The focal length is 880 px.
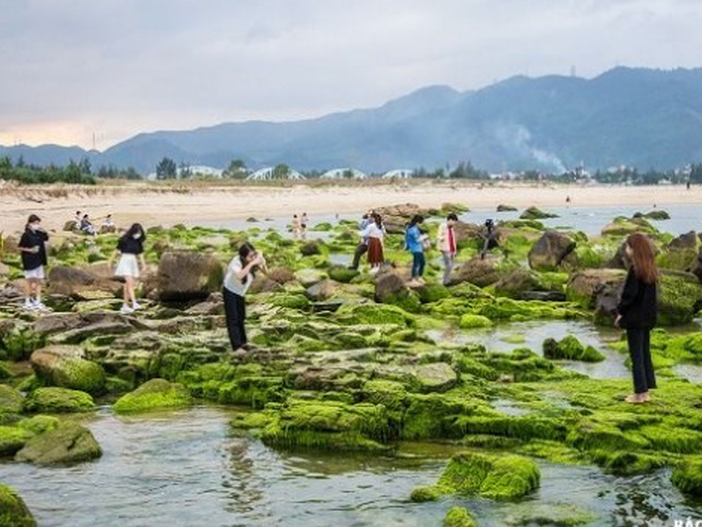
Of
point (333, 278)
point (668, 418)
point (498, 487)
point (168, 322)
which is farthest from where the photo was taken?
point (333, 278)

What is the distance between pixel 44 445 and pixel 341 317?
10238 millimetres

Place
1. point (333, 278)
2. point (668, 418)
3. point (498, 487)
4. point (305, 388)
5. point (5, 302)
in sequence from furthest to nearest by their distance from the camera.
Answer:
point (333, 278)
point (5, 302)
point (305, 388)
point (668, 418)
point (498, 487)

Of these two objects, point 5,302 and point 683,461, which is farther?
point 5,302

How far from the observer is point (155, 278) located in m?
25.7

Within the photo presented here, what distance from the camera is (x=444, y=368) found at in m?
15.2

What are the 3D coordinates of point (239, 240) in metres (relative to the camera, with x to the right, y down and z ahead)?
(-6.29, -1.27, 49.57)

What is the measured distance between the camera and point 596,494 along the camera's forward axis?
9.94 m

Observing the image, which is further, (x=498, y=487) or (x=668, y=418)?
(x=668, y=418)

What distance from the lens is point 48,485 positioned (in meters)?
10.8

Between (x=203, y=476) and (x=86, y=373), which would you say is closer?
(x=203, y=476)

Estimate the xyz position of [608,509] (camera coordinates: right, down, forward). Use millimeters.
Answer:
(2807, 2685, 9477)

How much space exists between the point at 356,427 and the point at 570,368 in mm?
6086

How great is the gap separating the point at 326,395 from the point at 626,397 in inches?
183

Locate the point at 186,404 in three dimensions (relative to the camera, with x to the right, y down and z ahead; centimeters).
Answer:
(-279, 239, 1497)

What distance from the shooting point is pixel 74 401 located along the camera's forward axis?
14.7 meters

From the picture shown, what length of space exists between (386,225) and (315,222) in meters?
19.3

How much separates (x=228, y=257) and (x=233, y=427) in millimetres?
26222

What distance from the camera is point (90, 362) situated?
16170 millimetres

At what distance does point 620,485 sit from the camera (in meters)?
10.2

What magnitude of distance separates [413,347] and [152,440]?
5949 mm

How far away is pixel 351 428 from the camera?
12389mm

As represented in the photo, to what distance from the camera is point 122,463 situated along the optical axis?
11.7 meters
